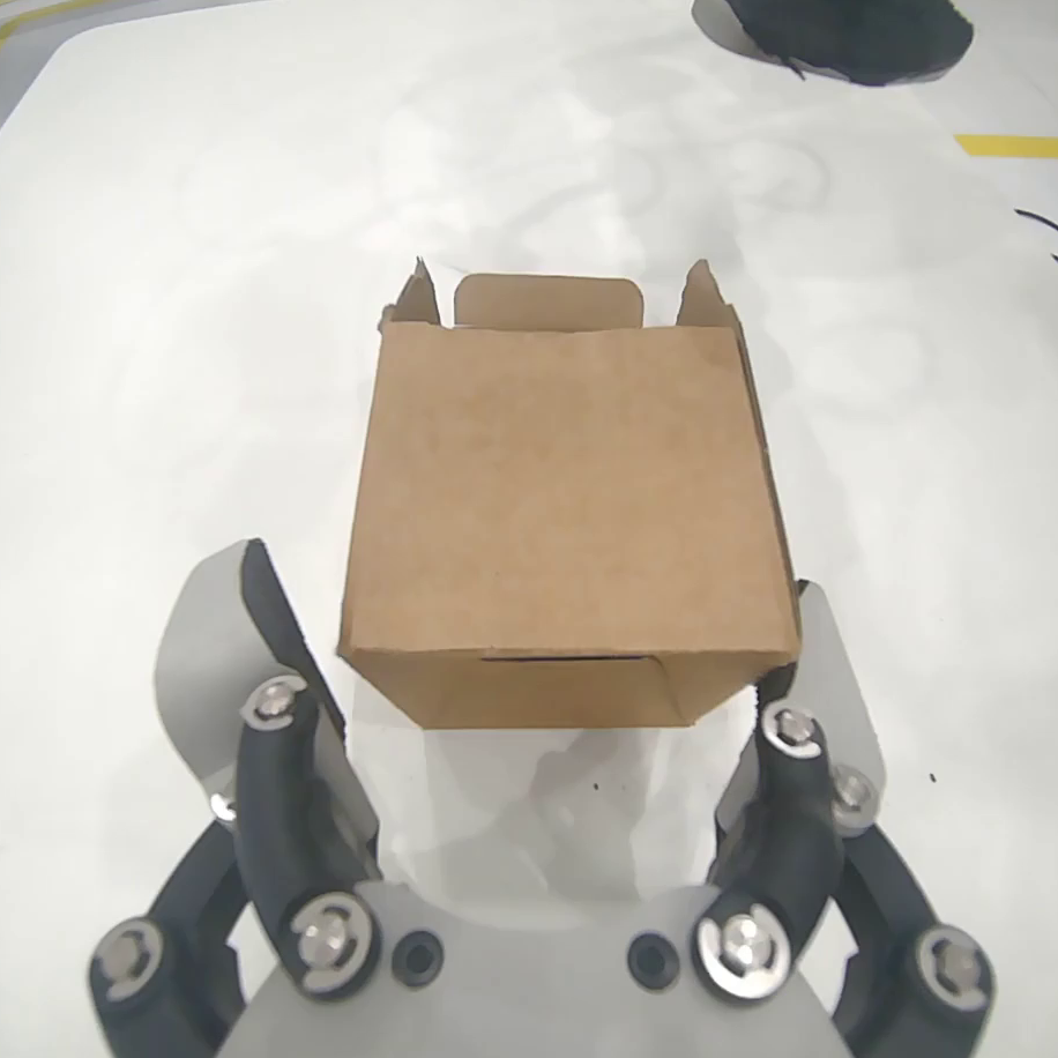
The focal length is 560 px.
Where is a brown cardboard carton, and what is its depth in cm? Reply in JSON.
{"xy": [566, 546], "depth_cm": 10.5}
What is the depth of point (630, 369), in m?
0.118
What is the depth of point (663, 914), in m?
0.060
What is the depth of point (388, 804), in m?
0.155
